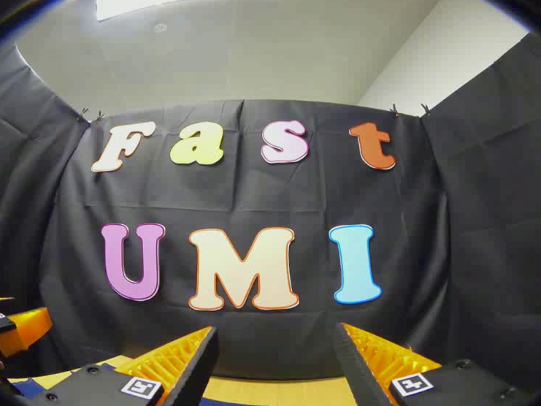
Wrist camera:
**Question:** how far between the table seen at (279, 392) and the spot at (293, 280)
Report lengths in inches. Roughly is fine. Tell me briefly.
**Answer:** Roughly 18 inches in a straight line.

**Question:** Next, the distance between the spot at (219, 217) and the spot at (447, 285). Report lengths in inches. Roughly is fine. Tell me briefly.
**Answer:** About 39 inches.

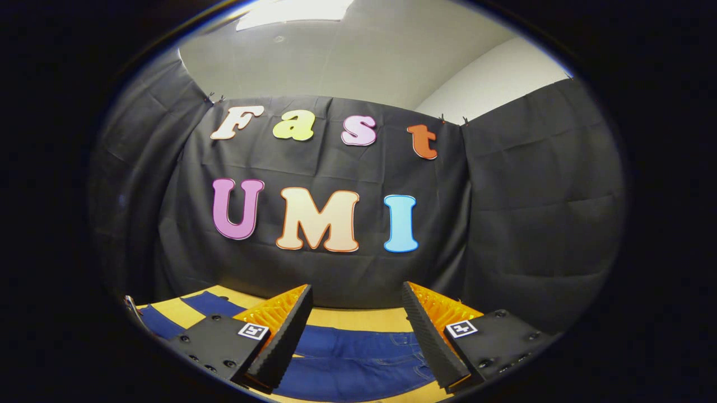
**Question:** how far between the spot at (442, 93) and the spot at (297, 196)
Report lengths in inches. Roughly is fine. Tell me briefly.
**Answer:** Roughly 84 inches in a straight line.

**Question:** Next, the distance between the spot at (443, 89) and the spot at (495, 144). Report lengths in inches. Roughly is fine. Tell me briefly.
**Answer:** About 58 inches.

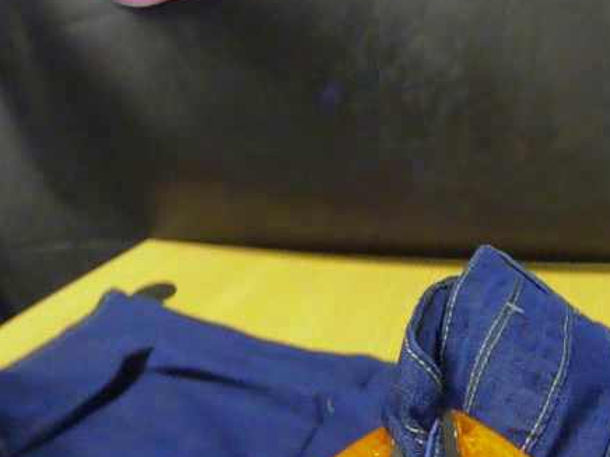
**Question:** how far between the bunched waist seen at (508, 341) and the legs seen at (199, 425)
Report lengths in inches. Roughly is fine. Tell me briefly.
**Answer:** Roughly 8 inches in a straight line.

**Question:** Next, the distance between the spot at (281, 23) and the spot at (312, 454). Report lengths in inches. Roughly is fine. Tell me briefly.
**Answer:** About 17 inches.

